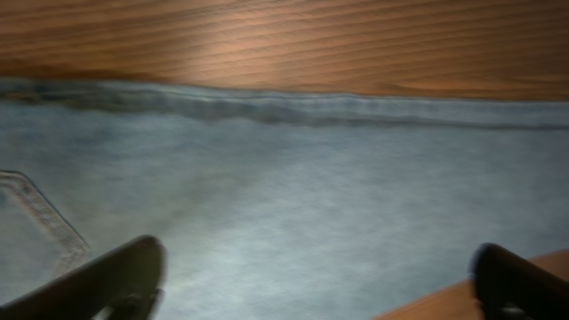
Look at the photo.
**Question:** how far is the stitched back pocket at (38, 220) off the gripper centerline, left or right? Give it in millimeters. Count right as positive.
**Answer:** -180

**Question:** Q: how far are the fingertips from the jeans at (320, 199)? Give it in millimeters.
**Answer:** 184

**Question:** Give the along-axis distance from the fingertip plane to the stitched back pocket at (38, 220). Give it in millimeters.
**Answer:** 93

